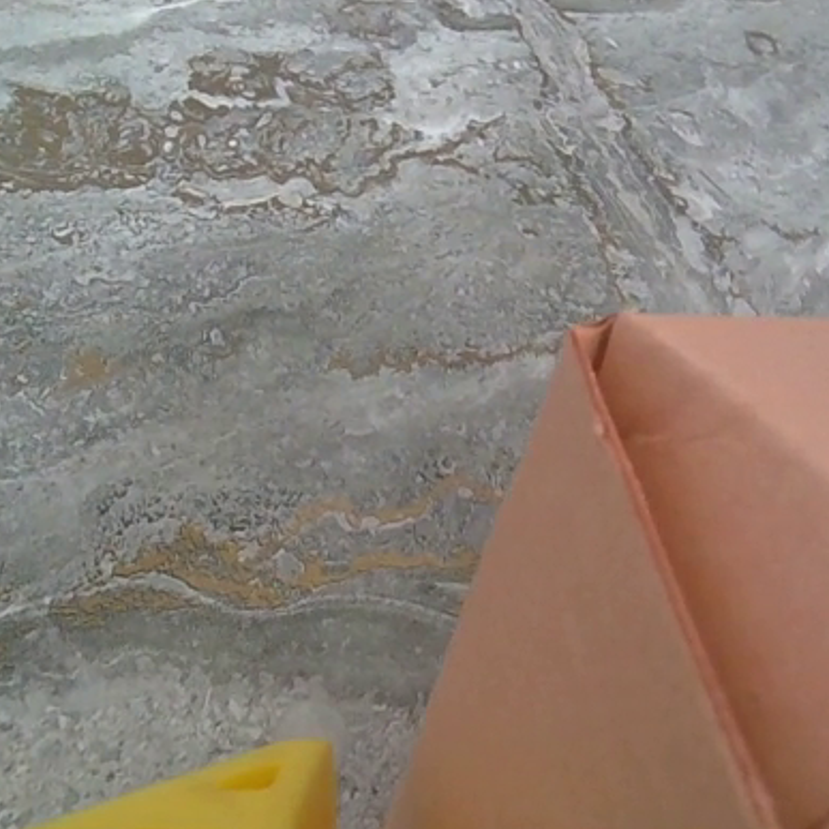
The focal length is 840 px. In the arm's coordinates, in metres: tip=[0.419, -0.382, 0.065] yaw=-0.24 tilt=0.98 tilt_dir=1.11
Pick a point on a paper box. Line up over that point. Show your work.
Paper box: at (787, 558)
Spot straight below the gripper: (431, 784)
Gap right in the picture ≈ 0.010 m
Gap up in the picture ≈ 0.009 m
Picture right, in the arm's axes = (cos(yaw), sin(yaw)) = (cos(-0.24), sin(-0.24)) = (0.971, -0.238)
Picture up, in the arm's axes = (-sin(yaw), cos(yaw)) = (0.238, 0.971)
Move = gap right × picture right + gap up × picture up = 0.010 × (0.971, -0.238) + 0.009 × (0.238, 0.971) = (0.012, 0.006) m
New position = tip + move = (0.419, -0.382) + (0.012, 0.006) = (0.431, -0.376) m
Length of the move = √(0.012² + 0.006²) = 0.013 m
Lined up to begin with (within 0.02 m)? 0.013 < 0.02, so yes
